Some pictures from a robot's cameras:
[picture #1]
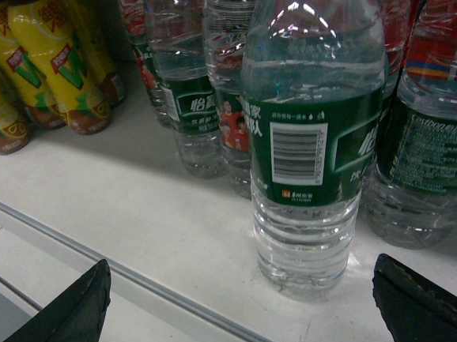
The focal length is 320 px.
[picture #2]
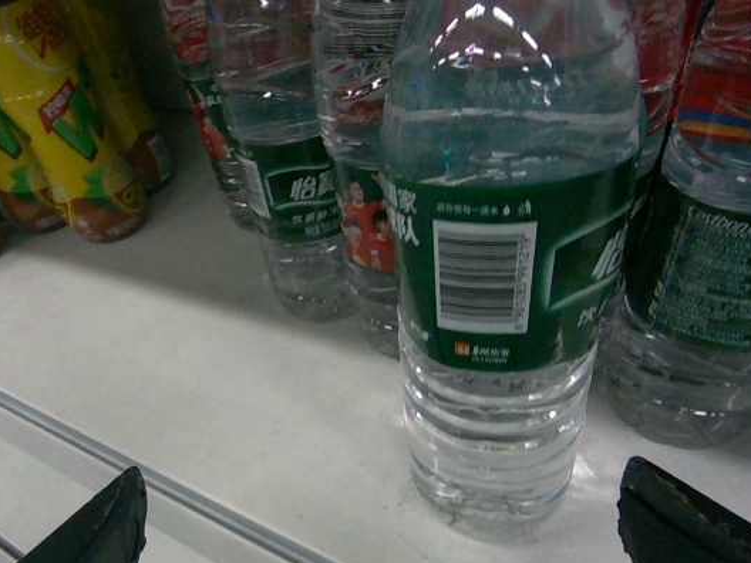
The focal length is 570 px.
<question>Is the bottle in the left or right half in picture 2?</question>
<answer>Right.</answer>
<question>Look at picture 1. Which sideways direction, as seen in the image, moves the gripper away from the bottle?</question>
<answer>Left.</answer>
